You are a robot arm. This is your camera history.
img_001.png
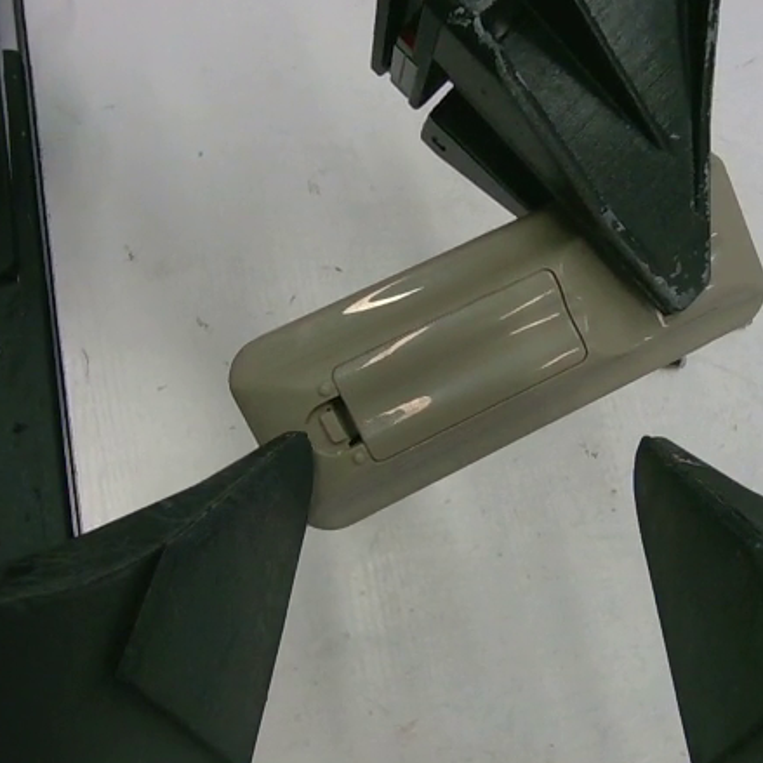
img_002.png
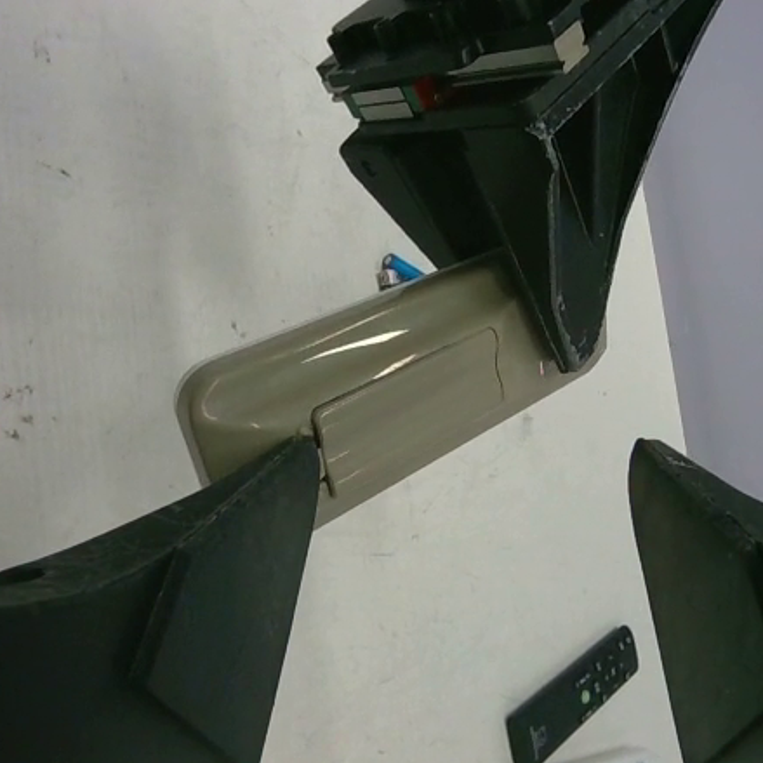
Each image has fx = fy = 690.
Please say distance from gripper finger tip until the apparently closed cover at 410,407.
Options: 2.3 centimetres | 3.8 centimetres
2.3 centimetres
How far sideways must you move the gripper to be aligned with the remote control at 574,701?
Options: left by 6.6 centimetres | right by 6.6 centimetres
right by 6.6 centimetres
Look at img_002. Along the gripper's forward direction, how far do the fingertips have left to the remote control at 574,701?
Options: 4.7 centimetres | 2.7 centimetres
4.7 centimetres
